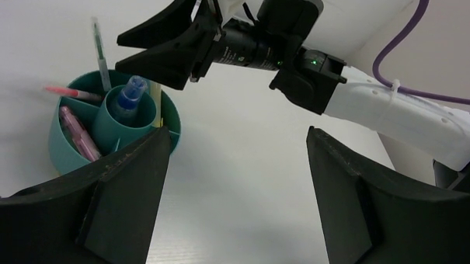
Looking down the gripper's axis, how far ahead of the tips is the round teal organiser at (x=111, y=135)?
4.3 in.

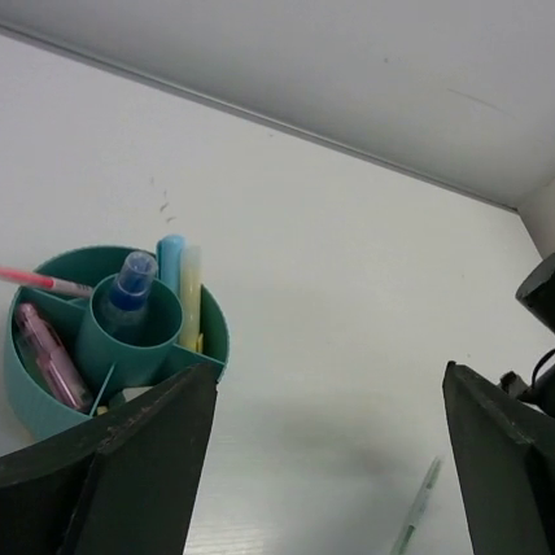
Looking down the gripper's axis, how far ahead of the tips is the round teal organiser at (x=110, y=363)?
4.4 in.

